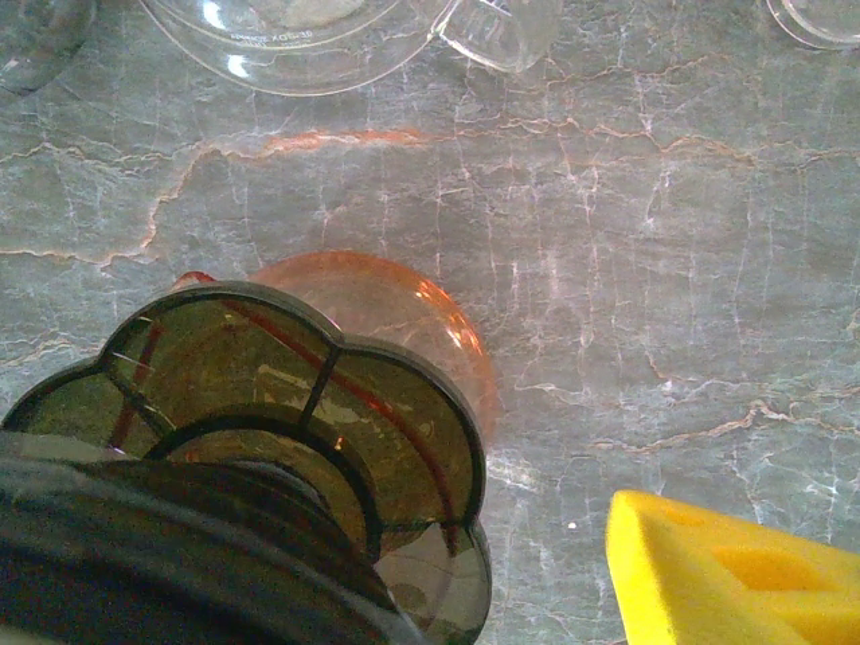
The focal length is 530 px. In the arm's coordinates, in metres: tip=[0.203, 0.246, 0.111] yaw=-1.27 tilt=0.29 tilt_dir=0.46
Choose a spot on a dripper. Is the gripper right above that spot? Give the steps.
Dripper: at (269, 403)
Spot straight below the gripper: (438, 502)
Error right in the picture: about -0.031 m
Error up in the picture: about 0.019 m
Picture right, in the arm's axes = (cos(yaw), sin(yaw)) = (cos(-1.27), sin(-1.27)) = (0.296, -0.955)
Picture up, in the arm's axes = (-sin(yaw), cos(yaw)) = (0.955, 0.296)
Move = error right * picture right + error up * picture up = -0.031 * (0.296, -0.955) + 0.019 * (0.955, 0.296) = (0.009, 0.035) m
New position = tip + move = (0.203, 0.246) + (0.009, 0.035) = (0.212, 0.281) m
Distance to move = sqrt(0.009^2 + 0.035^2) = 0.036 m
Lined up (within 0.02 m)? 0.036 >= 0.02, so no
